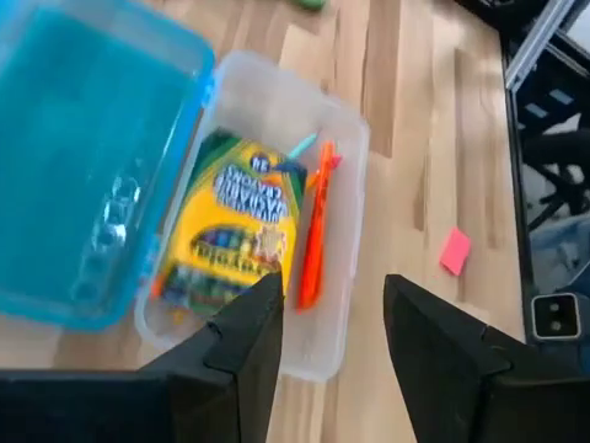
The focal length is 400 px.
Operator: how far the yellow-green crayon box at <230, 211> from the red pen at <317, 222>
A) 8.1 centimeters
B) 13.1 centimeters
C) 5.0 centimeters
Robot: A
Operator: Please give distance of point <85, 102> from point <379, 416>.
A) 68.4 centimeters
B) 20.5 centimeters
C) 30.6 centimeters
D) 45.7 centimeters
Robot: C
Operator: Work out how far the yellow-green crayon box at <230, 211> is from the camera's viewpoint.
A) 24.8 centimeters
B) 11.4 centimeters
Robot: A
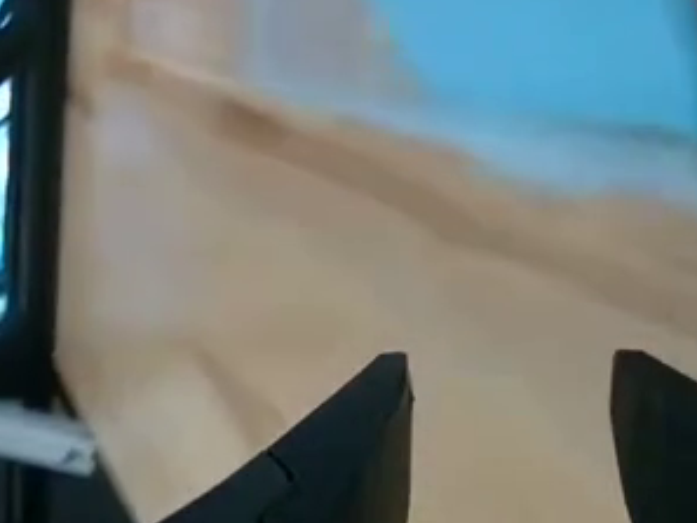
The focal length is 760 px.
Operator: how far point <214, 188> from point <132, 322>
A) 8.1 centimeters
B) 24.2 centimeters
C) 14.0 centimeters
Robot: C
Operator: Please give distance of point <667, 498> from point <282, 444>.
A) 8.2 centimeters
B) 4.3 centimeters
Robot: B
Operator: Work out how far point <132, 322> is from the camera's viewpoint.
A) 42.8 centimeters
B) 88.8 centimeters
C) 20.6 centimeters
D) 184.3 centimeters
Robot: A
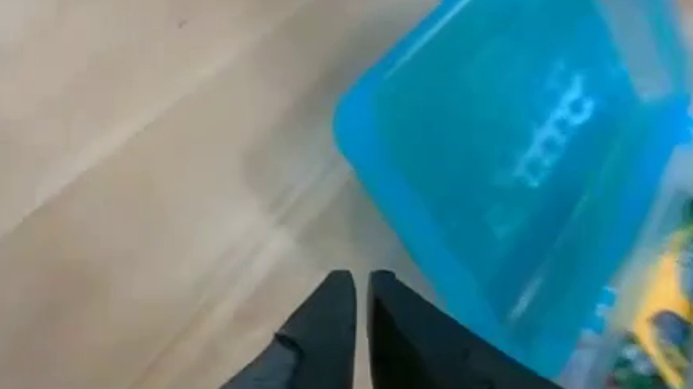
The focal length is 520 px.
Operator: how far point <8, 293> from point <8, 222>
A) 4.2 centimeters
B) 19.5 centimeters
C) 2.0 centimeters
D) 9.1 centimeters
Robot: C
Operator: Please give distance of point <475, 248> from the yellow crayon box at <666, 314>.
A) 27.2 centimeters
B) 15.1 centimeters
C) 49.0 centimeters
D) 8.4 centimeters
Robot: D
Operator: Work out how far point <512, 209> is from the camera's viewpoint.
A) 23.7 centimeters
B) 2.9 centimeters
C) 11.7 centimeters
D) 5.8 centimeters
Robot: A
